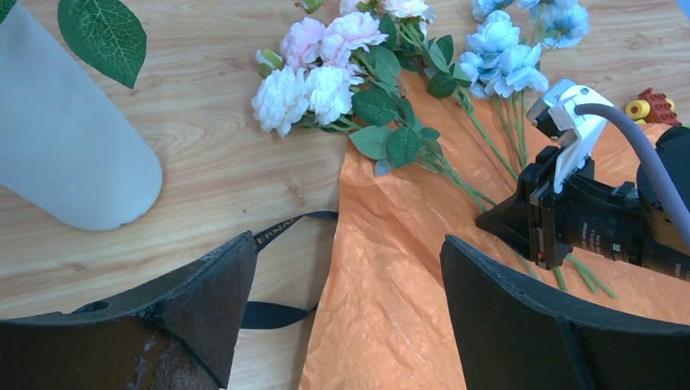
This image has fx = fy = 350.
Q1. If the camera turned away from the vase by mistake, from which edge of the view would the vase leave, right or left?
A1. left

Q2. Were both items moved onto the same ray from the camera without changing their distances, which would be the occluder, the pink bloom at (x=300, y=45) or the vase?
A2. the vase

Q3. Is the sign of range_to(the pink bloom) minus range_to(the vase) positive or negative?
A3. positive

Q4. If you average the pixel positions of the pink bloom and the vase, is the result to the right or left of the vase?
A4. right

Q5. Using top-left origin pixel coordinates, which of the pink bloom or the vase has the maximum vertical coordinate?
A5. the vase

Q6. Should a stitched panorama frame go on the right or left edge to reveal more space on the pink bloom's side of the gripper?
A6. left

